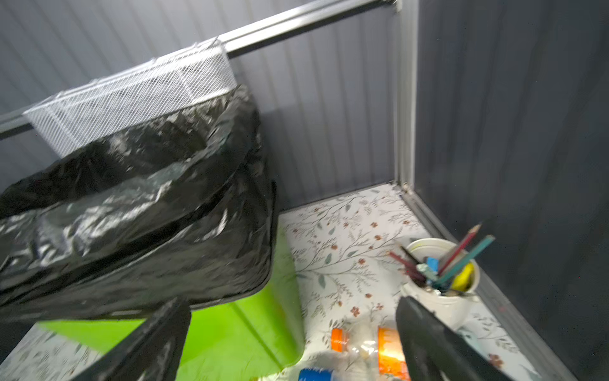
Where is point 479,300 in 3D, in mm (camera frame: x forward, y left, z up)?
(361, -316, -182)

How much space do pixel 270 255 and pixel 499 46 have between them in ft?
1.298

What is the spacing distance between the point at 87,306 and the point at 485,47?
0.549 m

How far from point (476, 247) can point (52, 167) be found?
1.931 feet

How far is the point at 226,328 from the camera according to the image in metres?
0.262

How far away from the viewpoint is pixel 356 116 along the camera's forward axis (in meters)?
0.569

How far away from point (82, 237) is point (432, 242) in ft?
1.376

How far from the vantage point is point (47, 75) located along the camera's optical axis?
47.8cm

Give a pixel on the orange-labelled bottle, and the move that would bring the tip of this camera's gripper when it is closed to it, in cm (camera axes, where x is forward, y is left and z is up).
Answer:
(369, 346), offset (24.6, -12.2, -19.1)

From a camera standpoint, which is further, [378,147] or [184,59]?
[378,147]

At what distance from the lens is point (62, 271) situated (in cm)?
13.5

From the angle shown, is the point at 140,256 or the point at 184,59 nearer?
the point at 140,256

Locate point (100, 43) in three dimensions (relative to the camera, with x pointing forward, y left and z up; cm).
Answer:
(45.4, 41.3, 28.5)

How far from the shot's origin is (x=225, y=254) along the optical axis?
0.195 meters

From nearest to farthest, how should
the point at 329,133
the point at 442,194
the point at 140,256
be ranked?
1. the point at 140,256
2. the point at 442,194
3. the point at 329,133

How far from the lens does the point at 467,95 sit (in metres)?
0.353

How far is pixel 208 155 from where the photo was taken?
0.483 feet

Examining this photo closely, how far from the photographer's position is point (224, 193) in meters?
0.173
